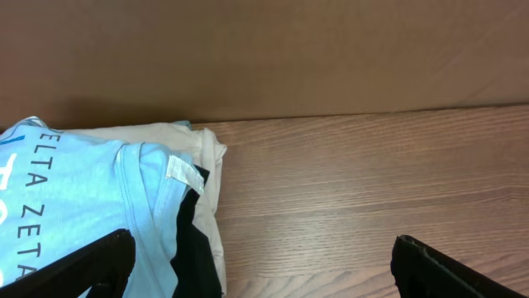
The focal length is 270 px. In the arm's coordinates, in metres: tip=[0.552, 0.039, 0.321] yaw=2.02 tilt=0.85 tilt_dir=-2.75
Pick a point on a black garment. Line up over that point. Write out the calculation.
Black garment: pixel (192, 263)
Going straight down, the gripper lands at: (249, 256)
Gap right in the picture ~ -0.062 m
Gap up in the picture ~ -0.010 m
Picture right, in the arm's axes = (cos(yaw), sin(yaw)) = (cos(2.02), sin(2.02)) = (-0.434, 0.901)
Picture up, in the arm's axes = (-sin(yaw), cos(yaw)) = (-0.901, -0.434)
Move = gap right * picture right + gap up * picture up = -0.062 * (-0.434, 0.901) + (-0.010) * (-0.901, -0.434) = (0.036, -0.052) m
Goal = tip + move = (0.552, 0.039) + (0.036, -0.052) = (0.588, -0.013) m
Length of the move = sqrt(0.036**2 + (-0.052)**2) = 0.063 m
Lined up before moving (within 0.02 m)? 0.063 >= 0.02, so no
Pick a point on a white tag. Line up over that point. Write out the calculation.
White tag: pixel (183, 172)
Going straight down, the gripper lands at: (249, 256)
Gap right in the picture ~ -0.074 m
Gap up in the picture ~ 0.078 m
Picture right, in the arm's axes = (cos(yaw), sin(yaw)) = (cos(2.02), sin(2.02)) = (-0.434, 0.901)
Picture up, in the arm's axes = (-sin(yaw), cos(yaw)) = (-0.901, -0.434)
Move = gap right * picture right + gap up * picture up = -0.074 * (-0.434, 0.901) + 0.078 * (-0.901, -0.434) = (-0.038, -0.101) m
Goal = tip + move = (0.552, 0.039) + (-0.038, -0.101) = (0.514, -0.062) m
Length of the move = sqrt((-0.038)**2 + (-0.101)**2) = 0.108 m
Lined up before moving (within 0.02 m)? 0.108 >= 0.02, so no
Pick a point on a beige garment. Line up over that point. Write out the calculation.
Beige garment: pixel (197, 143)
Going straight down, the gripper lands at: (249, 256)
Gap right in the picture ~ -0.080 m
Gap up in the picture ~ 0.149 m
Picture right, in the arm's axes = (cos(yaw), sin(yaw)) = (cos(2.02), sin(2.02)) = (-0.434, 0.901)
Picture up, in the arm's axes = (-sin(yaw), cos(yaw)) = (-0.901, -0.434)
Move = gap right * picture right + gap up * picture up = -0.080 * (-0.434, 0.901) + 0.149 * (-0.901, -0.434) = (-0.100, -0.137) m
Goal = tip + move = (0.552, 0.039) + (-0.100, -0.137) = (0.452, -0.098) m
Length of the move = sqrt((-0.100)**2 + (-0.137)**2) = 0.170 m
Lined up before moving (within 0.02 m)? 0.170 >= 0.02, so no
